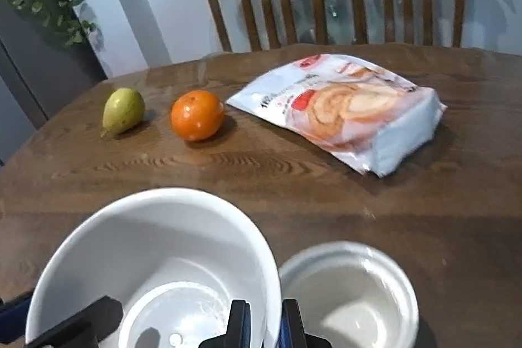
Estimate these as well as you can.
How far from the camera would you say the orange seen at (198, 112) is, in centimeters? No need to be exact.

35cm.

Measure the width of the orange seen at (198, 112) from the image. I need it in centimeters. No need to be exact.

6cm.

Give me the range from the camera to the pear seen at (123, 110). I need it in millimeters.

405mm.

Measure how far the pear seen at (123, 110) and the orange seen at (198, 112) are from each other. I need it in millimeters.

126mm.

